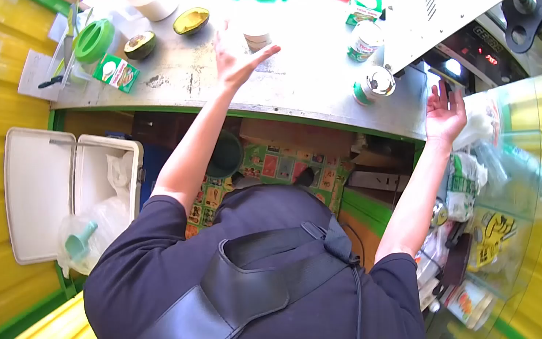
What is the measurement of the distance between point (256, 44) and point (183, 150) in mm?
281

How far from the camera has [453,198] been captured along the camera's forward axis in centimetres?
48.3

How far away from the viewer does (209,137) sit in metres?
0.40

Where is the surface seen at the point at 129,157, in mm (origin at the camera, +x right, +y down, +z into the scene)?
(-510, -44, 697)

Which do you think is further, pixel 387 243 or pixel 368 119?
pixel 368 119

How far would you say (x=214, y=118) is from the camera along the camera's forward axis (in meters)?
0.40

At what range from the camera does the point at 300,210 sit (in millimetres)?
388

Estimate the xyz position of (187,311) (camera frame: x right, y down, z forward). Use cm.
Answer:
(-7.2, 12.1, 15.6)

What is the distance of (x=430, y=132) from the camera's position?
1.234ft

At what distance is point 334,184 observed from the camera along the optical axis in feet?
4.63

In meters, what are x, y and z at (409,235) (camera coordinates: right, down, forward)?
(0.260, 0.123, 0.352)

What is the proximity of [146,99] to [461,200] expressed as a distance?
914mm

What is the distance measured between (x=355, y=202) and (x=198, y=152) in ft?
3.06

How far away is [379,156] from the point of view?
1.14 meters

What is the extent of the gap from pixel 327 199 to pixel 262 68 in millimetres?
1050

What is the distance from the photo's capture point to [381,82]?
1.374 feet

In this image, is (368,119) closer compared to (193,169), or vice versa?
(193,169)

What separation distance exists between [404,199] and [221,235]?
1.166 ft

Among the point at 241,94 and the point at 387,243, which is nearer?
the point at 387,243

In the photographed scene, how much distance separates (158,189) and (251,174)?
41.80 inches

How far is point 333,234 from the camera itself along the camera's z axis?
27.0cm
